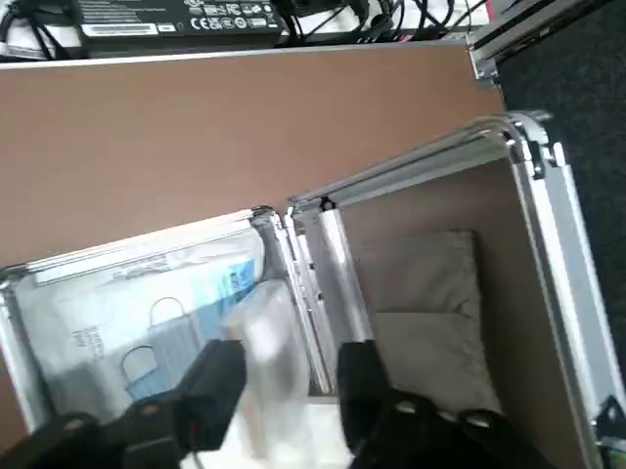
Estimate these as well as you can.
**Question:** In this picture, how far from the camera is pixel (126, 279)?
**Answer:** About 22.7 cm from the camera.

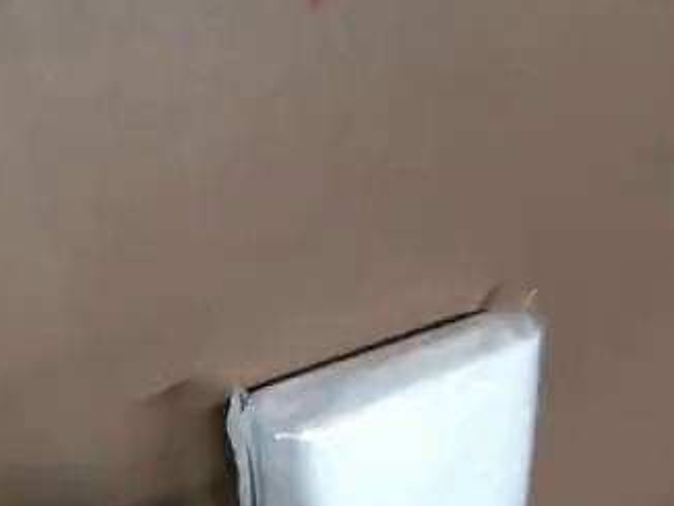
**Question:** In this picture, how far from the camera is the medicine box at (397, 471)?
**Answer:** About 20.5 cm from the camera.

